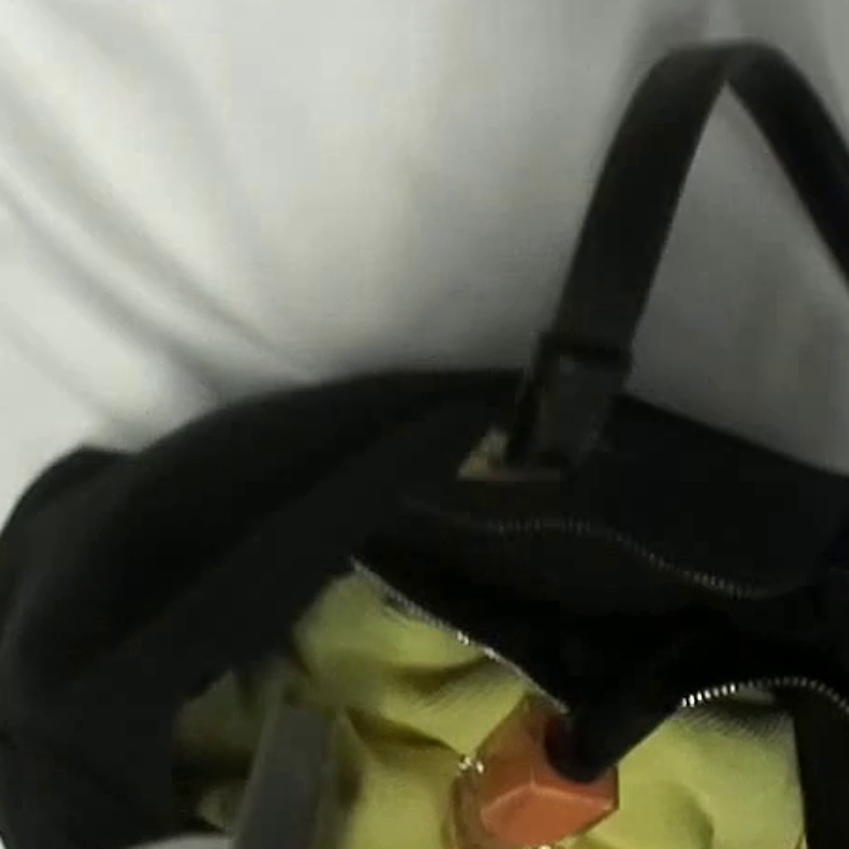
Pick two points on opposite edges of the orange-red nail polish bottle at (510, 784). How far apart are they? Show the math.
Actual span: about 3.3 cm
Edge pixels: (478, 749), (563, 841)
Apparent span = sqrt((563 - 478)^2 + (841 - 749)^2) = 125 px
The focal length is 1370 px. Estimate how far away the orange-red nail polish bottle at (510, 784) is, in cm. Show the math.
Depth = focal length * actual span / apparent span = 1370 * 3.3 / 125 = 36.2 cm
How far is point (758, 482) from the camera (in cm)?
28.2
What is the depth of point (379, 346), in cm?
36.2
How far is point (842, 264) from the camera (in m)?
0.339
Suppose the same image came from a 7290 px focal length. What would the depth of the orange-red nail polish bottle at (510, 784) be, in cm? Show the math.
Depth = focal length * actual span / apparent span = 7290 * 3.3 / 125 = 192.5 cm
